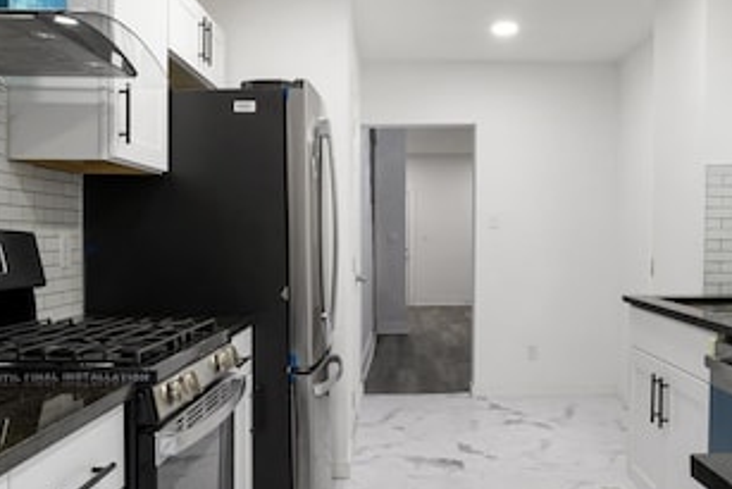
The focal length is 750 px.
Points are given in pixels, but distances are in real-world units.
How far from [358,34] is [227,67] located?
1.35 metres

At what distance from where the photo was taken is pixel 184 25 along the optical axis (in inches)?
117

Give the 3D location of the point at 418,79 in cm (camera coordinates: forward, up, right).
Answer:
(558, 123, 40)

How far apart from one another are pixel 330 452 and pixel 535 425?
200cm

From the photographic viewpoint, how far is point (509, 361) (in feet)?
18.2

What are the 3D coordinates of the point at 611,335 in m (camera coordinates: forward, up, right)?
(5.55, -0.69, 1.87)

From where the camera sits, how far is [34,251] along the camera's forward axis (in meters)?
2.27

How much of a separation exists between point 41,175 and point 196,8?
3.45ft

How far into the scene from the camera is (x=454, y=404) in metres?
5.30

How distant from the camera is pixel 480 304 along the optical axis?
18.2ft

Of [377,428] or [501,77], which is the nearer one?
[377,428]

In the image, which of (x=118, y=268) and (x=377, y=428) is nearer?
(x=118, y=268)

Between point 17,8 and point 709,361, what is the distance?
7.28 feet

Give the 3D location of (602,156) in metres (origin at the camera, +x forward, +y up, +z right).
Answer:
(5.54, 0.67, 1.79)

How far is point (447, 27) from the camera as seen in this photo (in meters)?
4.69

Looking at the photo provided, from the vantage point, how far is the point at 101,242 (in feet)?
9.01

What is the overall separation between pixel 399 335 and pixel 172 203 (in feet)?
20.1

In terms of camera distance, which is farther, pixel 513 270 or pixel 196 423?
pixel 513 270

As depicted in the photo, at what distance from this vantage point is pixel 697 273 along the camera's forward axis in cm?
337

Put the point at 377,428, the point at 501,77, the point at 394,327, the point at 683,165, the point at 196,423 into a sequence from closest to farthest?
the point at 196,423 → the point at 683,165 → the point at 377,428 → the point at 501,77 → the point at 394,327

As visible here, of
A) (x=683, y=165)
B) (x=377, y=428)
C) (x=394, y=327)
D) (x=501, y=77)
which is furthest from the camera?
(x=394, y=327)

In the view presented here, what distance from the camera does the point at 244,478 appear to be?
2.64 m

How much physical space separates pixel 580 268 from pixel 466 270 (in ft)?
17.3
